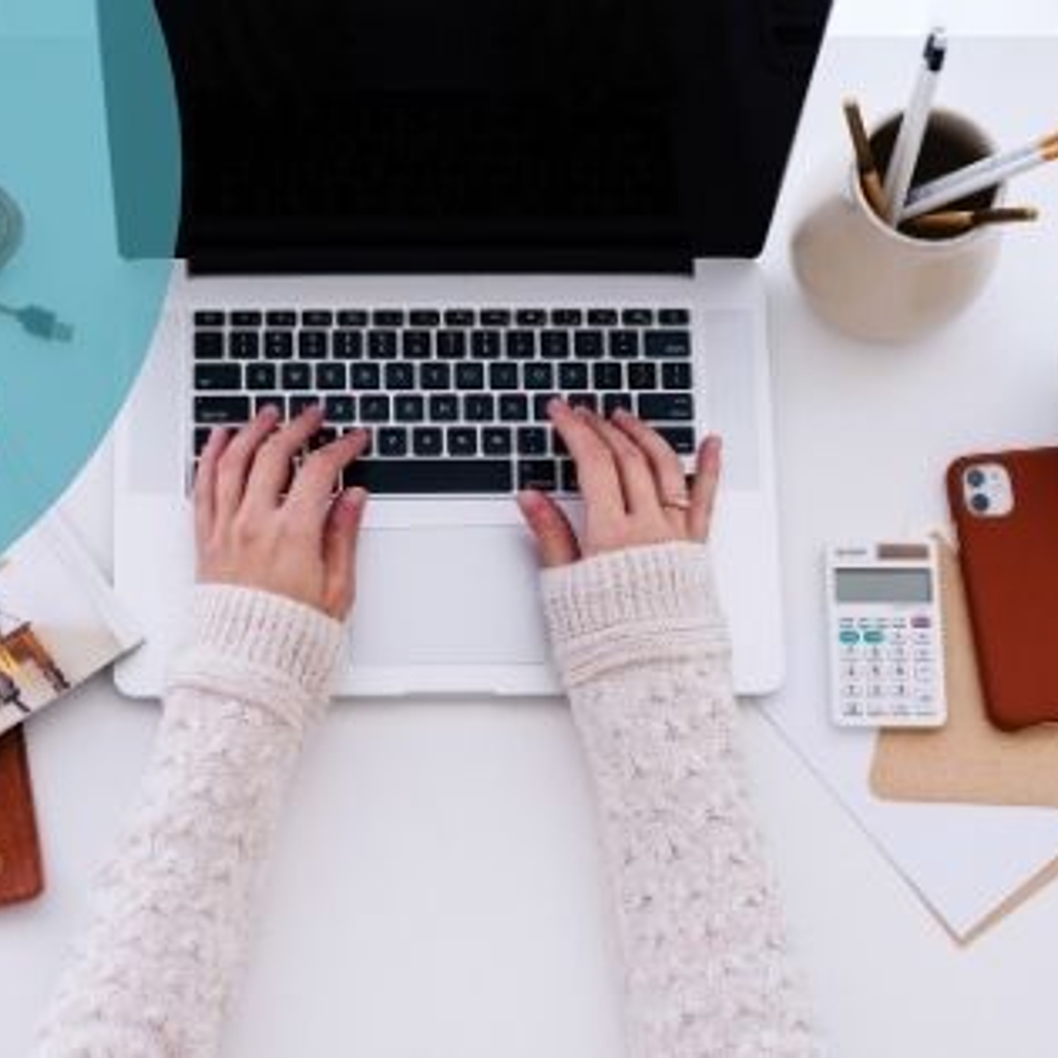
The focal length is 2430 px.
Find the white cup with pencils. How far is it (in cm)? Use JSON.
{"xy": [915, 216], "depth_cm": 127.5}
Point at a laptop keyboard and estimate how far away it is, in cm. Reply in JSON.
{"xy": [448, 384], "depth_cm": 132.3}
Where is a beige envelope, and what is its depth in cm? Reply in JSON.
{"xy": [1002, 757], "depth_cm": 129.0}
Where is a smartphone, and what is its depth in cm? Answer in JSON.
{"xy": [1039, 589], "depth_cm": 130.8}
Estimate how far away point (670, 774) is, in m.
1.25
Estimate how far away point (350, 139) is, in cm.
126.2
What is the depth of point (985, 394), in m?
1.35
